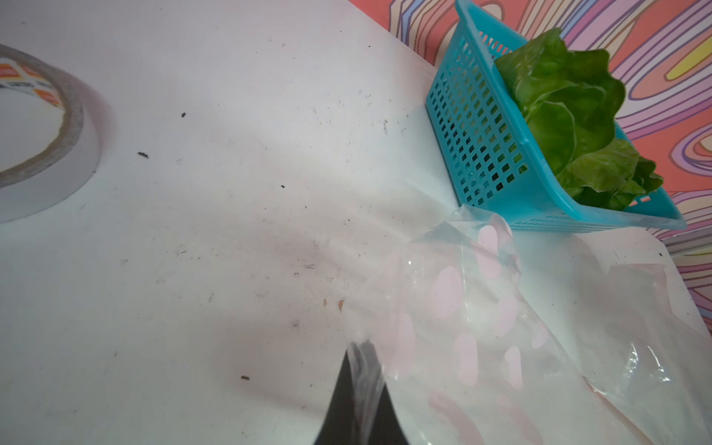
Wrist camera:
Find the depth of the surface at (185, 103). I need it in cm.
19.1
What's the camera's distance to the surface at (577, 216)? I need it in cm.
18.4
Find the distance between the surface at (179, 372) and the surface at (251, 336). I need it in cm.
3.7
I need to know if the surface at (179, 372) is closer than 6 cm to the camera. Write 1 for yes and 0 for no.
0
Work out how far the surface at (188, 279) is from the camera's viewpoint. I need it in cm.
14.7
